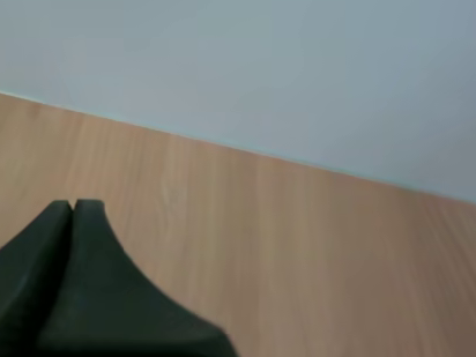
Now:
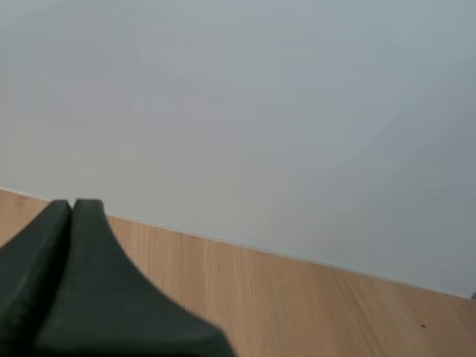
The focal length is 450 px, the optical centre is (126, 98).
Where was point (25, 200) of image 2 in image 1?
[40, 109]
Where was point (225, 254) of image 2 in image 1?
[285, 175]
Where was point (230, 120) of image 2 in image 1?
[306, 4]
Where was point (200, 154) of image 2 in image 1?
[260, 51]
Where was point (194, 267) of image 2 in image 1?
[246, 191]
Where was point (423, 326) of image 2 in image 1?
out of view
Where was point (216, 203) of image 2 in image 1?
[277, 114]
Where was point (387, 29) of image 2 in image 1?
out of view
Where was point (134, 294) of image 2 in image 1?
on the gripper
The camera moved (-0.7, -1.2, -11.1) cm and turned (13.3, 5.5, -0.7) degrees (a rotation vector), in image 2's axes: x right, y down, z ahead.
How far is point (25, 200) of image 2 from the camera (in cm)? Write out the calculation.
In image 1: (40, 109)
Lens distortion: small
Corrected for the turn = (40, 109) rotated by (-13.3, -5.5, 0.7) degrees = (-10, 216)
Parallax in x = -10 - 25 = -35 px
Pixels from centre = -10 - 126 = -136 px
Depth = (focal length · move right - pixels from centre · move ahead) / parallax = (450 · (-0.7) - (-136) · (-11.1)) / (-35) = (-315 - 1509.6) / (-35) = -1824.6 / (-35) = 52.1 cm
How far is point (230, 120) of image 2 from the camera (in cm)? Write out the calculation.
In image 1: (306, 4)
Lens distortion: small
Corrected for the turn = (306, 4) rotated by (-13.3, -5.5, 0.7) degrees = (255, 113)
Parallax in x = 255 - 230 = 25 px
Pixels from centre = 255 - 126 = 129 px
Depth = (focal length · move right - pixels from centre · move ahead) / parallax = (450 · (-0.7) - 129 · (-11.1)) / 25 = (-315 - (-1431.9)) / 25 = 1116.9 / 25 = 44.7 cm
